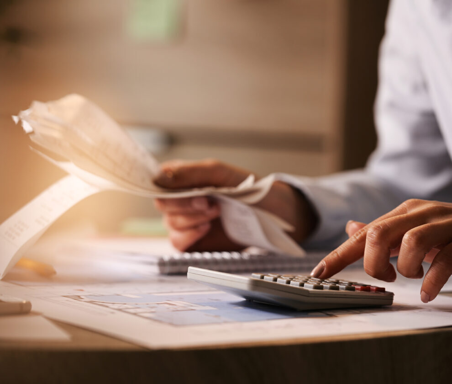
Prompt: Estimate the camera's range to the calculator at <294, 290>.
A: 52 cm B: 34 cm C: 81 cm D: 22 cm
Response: A: 52 cm

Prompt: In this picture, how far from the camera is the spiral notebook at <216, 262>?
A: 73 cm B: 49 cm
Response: A: 73 cm

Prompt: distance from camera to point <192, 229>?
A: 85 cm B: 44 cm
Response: A: 85 cm

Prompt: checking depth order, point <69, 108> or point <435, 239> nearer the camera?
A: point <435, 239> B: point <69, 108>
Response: A: point <435, 239>

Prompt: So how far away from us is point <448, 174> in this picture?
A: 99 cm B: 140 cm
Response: A: 99 cm

